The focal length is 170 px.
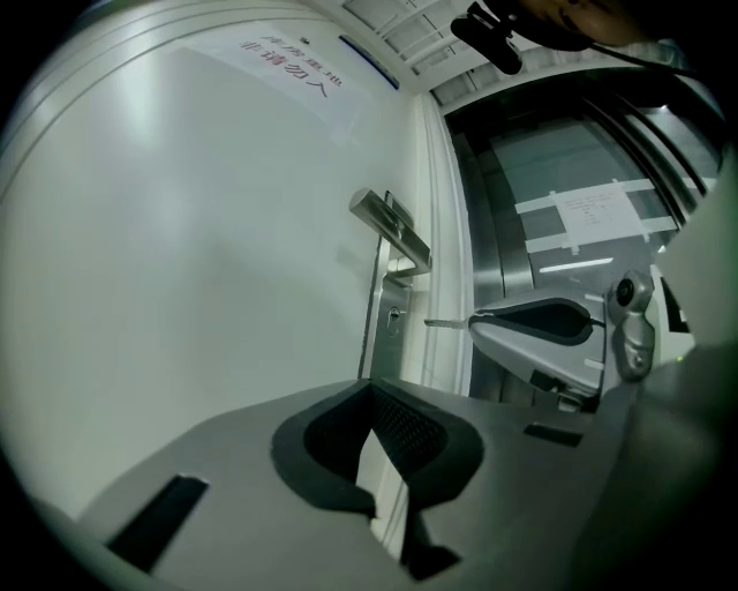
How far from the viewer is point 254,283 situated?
4.93 inches

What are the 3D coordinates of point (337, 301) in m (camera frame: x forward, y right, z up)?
(0.181, -0.035, -0.008)

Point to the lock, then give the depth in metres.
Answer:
[393,320], 0.225 metres

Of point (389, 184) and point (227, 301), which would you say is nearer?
point (227, 301)

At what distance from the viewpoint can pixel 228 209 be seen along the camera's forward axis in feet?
0.365

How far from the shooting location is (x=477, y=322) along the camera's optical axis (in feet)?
0.406

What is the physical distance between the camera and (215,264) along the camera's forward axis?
104 mm

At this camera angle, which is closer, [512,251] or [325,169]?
[325,169]

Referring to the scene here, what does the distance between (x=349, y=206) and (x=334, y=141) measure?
0.512 feet

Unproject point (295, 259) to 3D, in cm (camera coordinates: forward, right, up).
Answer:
(15.3, -6.9, 3.3)

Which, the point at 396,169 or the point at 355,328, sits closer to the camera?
the point at 355,328

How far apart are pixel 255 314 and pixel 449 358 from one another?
0.278 metres

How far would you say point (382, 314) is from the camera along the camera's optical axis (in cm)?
21.3

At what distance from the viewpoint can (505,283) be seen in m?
0.505

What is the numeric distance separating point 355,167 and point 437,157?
329 mm

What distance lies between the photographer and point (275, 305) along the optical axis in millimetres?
136

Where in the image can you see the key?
(445,322)

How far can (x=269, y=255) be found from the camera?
13.5 centimetres

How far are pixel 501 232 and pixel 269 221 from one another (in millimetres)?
745
